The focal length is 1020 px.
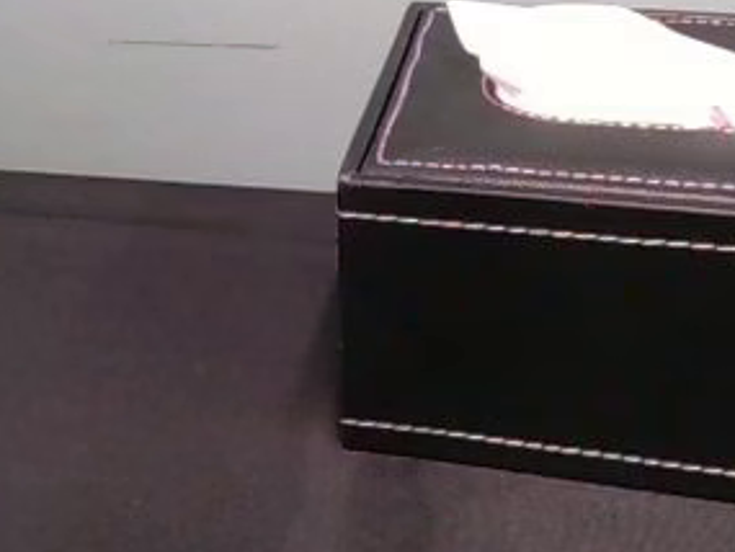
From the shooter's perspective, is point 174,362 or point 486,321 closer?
point 486,321

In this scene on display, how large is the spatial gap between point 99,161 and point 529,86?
0.53 m

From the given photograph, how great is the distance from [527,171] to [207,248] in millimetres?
177

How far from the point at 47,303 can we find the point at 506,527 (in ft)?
0.62

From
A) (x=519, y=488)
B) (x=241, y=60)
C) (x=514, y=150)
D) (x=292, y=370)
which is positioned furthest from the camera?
(x=241, y=60)

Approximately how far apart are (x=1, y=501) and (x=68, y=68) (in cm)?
48.7

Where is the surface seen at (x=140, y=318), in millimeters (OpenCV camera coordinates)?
(-83, 16, 367)

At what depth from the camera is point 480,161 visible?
26.5 centimetres

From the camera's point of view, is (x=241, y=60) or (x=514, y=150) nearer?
(x=514, y=150)

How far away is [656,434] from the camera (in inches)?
11.35

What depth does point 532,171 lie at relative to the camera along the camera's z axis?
0.26m

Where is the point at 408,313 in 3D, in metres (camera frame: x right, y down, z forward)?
(0.011, 0.010, 0.279)

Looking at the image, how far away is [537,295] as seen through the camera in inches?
10.54

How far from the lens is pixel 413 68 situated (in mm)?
312

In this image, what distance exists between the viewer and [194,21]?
679 mm

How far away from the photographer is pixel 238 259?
39.8cm

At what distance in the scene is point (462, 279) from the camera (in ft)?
0.88

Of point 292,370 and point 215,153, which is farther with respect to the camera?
point 215,153

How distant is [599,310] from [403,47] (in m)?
0.11

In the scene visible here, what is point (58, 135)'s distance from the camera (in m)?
0.75

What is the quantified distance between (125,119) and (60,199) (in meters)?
0.31

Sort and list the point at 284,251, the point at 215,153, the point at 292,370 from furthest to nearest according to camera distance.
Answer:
1. the point at 215,153
2. the point at 284,251
3. the point at 292,370

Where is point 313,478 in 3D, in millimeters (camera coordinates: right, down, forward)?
(-17, 61, 304)
